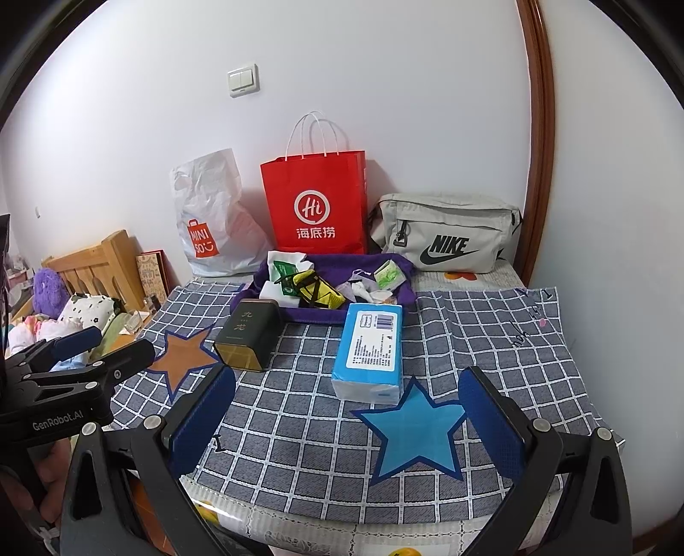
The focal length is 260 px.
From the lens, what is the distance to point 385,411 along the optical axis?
335 millimetres

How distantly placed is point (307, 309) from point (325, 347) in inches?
3.04

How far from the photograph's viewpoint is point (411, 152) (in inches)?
23.61

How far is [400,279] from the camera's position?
1.706 feet

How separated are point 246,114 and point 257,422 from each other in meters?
0.729

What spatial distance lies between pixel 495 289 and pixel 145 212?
1172 millimetres

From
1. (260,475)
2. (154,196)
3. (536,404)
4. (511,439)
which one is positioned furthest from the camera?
(154,196)

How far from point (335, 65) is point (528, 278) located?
0.834 m

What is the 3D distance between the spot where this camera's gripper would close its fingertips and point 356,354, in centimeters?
23.2

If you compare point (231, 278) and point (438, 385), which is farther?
point (231, 278)

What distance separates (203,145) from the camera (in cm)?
61.6

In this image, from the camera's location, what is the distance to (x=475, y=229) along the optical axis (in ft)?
1.827

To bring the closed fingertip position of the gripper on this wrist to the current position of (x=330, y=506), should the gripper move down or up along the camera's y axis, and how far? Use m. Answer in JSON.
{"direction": "down", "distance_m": 0.210}

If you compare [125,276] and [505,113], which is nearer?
[505,113]

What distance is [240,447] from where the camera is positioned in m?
0.293

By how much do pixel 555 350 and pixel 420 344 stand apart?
0.270 m

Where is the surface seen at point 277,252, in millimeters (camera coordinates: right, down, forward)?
(-163, -91, 595)

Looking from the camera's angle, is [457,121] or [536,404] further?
[457,121]

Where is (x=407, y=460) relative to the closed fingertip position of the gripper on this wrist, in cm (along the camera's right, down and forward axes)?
(7.2, 17.1, 13.9)

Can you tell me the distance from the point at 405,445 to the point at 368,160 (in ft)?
2.077

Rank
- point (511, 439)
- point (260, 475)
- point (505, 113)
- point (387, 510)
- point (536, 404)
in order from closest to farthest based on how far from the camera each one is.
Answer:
point (511, 439) → point (387, 510) → point (260, 475) → point (536, 404) → point (505, 113)

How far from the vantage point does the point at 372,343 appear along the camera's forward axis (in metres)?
0.369

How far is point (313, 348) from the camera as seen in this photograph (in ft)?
1.459

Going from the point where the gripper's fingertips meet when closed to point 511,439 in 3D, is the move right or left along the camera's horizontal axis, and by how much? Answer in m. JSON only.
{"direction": "right", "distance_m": 0.051}

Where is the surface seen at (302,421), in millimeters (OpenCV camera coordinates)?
(-62, 180, 328)

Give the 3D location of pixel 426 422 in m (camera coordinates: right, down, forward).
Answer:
(0.105, 0.176, 0.310)

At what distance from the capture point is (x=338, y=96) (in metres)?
0.531
